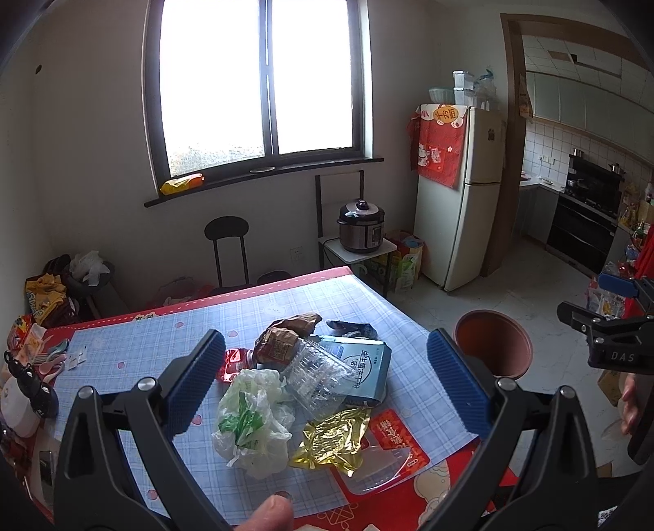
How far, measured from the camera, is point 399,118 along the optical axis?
5.280 ft

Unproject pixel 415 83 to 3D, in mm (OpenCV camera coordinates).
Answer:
(686, -1399, 1511)

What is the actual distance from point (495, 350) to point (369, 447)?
57.8cm

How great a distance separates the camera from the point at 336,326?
1.829 feet

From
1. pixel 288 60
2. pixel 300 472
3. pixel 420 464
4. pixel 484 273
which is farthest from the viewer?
pixel 484 273

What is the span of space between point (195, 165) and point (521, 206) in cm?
350.6

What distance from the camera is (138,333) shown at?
0.581 meters

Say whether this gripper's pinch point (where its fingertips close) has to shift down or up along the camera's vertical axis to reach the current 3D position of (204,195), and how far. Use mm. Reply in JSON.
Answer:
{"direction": "up", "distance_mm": 411}

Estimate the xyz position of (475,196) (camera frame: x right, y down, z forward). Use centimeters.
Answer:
(99.7, -44.3, 144.1)

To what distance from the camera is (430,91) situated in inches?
54.79

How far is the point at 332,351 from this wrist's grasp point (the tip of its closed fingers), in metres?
0.373

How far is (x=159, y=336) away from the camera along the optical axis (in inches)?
22.81

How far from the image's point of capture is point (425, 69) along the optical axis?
1476 mm

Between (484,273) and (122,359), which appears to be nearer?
(122,359)

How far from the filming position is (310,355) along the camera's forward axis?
459 millimetres

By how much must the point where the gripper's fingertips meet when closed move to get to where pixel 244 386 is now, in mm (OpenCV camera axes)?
(-134, 165, 227)

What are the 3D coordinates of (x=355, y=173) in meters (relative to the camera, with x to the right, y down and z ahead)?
(0.197, -0.622, 1.674)

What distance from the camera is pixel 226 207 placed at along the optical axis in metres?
1.362

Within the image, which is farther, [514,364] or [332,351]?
[514,364]

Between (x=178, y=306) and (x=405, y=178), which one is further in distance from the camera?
(x=405, y=178)

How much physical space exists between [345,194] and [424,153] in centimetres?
66.8

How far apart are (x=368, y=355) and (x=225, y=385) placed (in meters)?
0.315

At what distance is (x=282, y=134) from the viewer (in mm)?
1468

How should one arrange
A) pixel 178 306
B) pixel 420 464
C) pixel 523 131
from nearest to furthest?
pixel 420 464, pixel 178 306, pixel 523 131

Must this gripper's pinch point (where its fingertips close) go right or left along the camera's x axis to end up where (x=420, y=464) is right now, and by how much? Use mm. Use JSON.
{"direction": "right", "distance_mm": 144}

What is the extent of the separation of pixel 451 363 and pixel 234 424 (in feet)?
1.172

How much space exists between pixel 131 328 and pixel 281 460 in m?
0.627
